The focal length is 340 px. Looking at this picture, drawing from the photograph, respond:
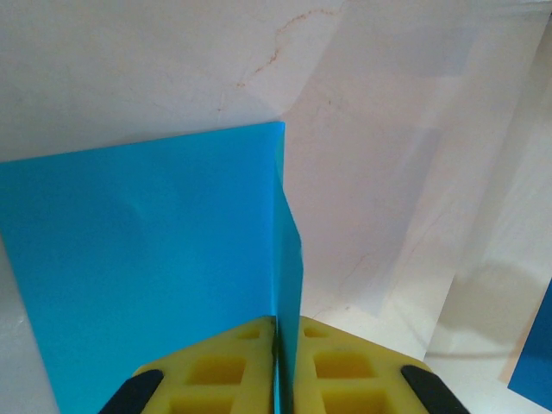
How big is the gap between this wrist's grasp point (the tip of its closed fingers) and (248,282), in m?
0.060

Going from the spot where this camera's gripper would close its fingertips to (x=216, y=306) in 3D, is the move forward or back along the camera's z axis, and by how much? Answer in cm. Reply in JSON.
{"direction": "forward", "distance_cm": 4.7}

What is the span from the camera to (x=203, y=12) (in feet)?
0.324

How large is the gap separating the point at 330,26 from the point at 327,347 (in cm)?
12.8

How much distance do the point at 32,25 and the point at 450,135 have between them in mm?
330

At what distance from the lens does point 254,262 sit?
0.493ft

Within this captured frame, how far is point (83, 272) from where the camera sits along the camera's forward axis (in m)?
0.094

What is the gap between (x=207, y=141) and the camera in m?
0.113

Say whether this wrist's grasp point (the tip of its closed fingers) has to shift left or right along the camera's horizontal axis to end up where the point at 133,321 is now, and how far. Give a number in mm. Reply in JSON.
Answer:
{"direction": "left", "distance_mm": 49}

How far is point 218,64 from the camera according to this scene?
10.8 centimetres

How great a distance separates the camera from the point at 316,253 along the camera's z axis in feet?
0.631

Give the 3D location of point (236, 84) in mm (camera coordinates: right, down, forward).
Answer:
(-14, -42, 116)

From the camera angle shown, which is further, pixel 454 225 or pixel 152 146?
pixel 454 225

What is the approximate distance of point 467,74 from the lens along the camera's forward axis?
0.994 feet

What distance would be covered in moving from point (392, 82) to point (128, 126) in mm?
160

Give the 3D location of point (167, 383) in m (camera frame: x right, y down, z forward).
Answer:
(-0.019, 0.032, 0.060)

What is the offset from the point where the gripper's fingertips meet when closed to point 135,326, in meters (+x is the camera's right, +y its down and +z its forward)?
(-0.049, 0.005, 0.019)

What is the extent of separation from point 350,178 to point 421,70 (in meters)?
0.097

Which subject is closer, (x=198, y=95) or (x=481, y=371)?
(x=198, y=95)

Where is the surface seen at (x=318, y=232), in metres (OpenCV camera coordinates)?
(0.023, 0.014, 0.187)

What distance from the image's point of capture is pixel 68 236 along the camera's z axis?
8.9cm

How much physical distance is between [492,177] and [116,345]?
0.628 m

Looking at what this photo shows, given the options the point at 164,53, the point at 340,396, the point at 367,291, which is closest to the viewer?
the point at 340,396

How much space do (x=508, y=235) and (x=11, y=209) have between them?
0.699 meters

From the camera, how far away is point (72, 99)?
0.080m

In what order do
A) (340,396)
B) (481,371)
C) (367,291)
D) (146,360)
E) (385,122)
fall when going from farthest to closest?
(481,371)
(367,291)
(385,122)
(146,360)
(340,396)

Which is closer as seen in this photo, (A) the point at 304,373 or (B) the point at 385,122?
(A) the point at 304,373
